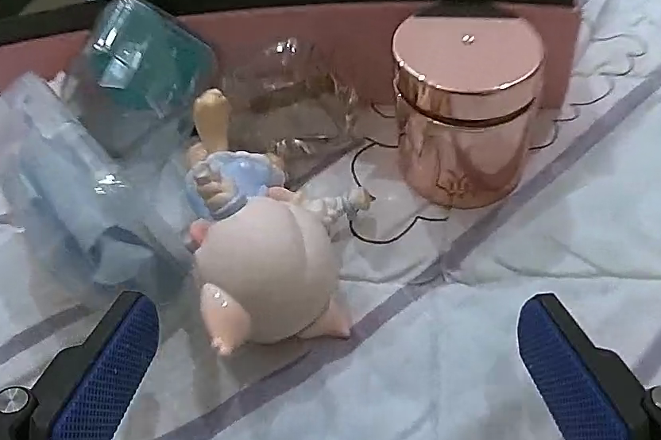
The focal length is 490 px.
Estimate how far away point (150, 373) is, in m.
0.13
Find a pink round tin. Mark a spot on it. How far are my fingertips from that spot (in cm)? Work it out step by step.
Where the fingertips would meet: at (338, 303), depth ≈ 12.9 cm
Pink round tin: at (469, 68), depth ≈ 12.7 cm
Forward = object depth - fingertip depth = 12.7 - 12.9 = -0.2 cm
Right of the fingertips ≈ 3.5 cm
Down from the fingertips ≈ -6.3 cm
Distance = √(forward² + right² + down²) = √((-0.2)² + 3.5² + (-6.3)²) = 7.2 cm
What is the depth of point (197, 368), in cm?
13.3
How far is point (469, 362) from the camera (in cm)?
12.3
